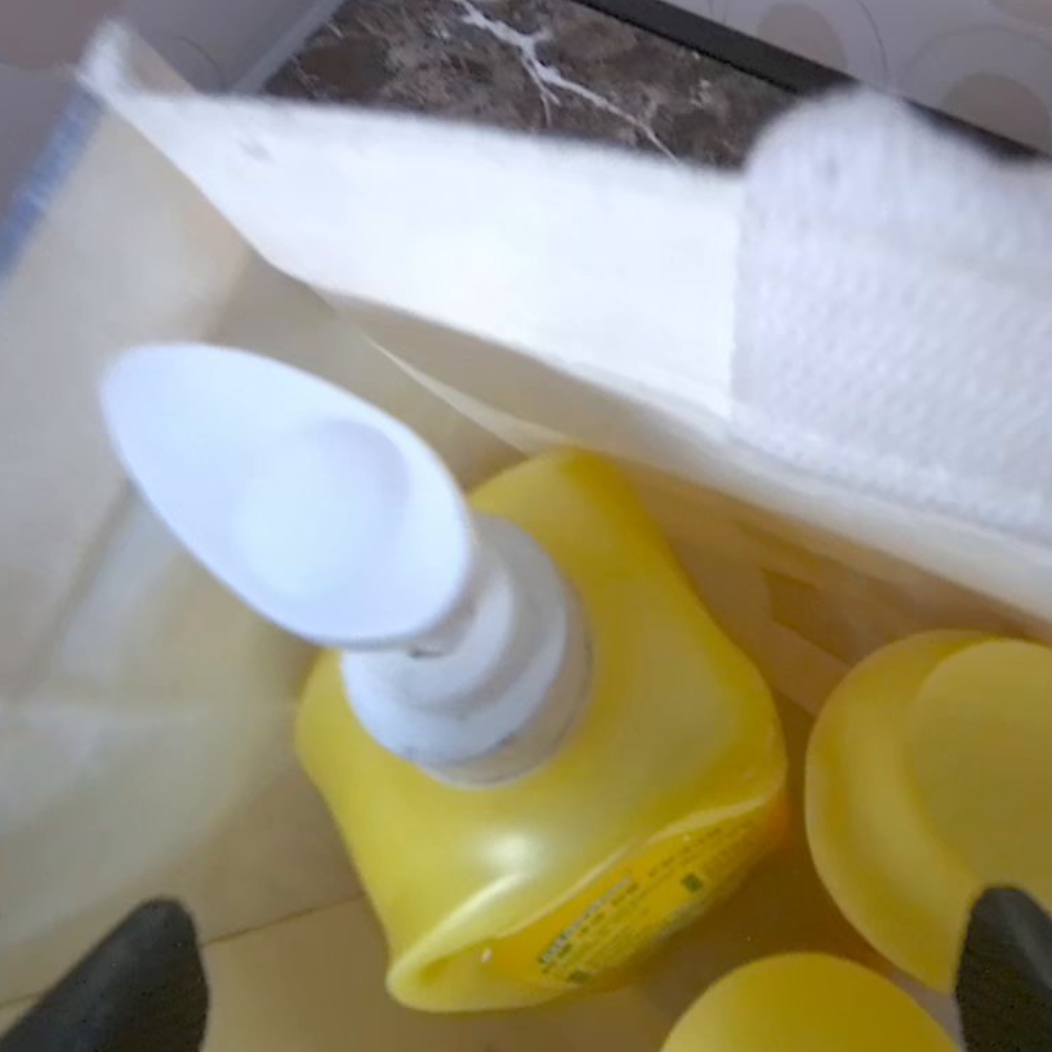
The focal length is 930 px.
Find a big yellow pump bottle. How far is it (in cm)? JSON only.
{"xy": [541, 747], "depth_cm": 13.8}
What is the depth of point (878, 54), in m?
0.483
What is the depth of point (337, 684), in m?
0.169
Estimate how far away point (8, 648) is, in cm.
12.0
